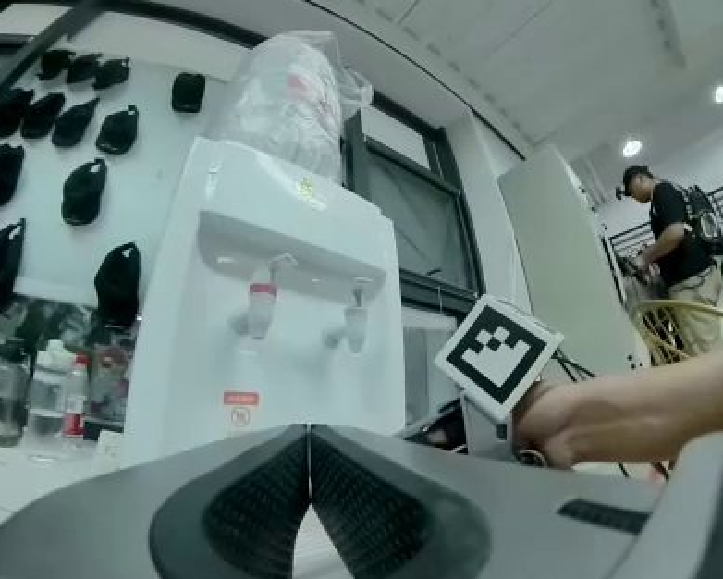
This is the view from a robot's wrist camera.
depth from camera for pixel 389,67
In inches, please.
65 inches
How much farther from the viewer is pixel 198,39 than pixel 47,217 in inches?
22 inches
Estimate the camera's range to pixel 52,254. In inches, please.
21 inches
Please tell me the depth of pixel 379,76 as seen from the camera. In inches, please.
68 inches
